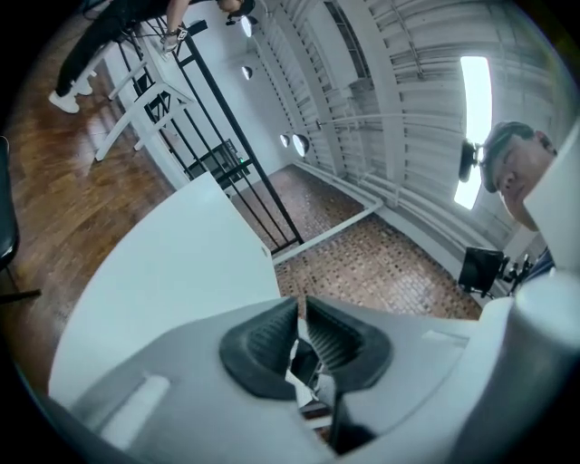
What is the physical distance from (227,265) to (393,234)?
2.05 metres

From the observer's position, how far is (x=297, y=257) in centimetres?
202.8

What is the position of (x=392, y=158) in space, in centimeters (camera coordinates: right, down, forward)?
(132.8, -95.0, 144.2)

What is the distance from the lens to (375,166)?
6.996ft

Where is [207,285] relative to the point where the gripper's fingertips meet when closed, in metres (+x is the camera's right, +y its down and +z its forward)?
(-0.183, 0.061, 0.138)

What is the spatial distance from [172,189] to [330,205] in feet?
8.32

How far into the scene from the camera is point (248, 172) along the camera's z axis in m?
5.37

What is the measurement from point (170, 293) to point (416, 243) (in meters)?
2.18

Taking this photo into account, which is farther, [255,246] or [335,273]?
[335,273]

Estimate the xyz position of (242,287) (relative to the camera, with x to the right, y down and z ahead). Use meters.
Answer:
(-0.143, 0.167, 0.365)

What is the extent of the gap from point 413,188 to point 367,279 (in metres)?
1.55

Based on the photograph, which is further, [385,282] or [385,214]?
[385,214]

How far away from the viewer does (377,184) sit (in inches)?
83.20

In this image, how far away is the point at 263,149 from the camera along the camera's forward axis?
15.682ft

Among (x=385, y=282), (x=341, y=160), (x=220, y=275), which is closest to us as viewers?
(x=220, y=275)

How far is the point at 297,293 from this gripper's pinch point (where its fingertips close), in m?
1.69

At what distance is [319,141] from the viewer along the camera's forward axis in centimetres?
359.6

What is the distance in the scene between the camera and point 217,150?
4746 millimetres

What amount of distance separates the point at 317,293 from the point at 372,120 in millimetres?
2619

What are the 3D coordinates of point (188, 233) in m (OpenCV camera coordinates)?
(-0.230, 0.007, 0.260)

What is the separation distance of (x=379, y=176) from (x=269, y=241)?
237.6 centimetres

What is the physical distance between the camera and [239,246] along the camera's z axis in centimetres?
49.1

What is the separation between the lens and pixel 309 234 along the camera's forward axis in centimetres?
228.5

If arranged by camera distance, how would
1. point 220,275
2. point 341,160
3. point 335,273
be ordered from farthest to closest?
point 341,160 → point 335,273 → point 220,275

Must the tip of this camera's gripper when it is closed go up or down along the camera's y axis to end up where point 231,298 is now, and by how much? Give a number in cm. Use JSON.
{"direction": "down", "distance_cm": 11.3}

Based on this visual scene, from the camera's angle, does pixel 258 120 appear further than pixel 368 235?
Yes

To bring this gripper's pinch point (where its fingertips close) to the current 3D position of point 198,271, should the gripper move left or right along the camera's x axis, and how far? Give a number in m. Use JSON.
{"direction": "left", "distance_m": 0.199}
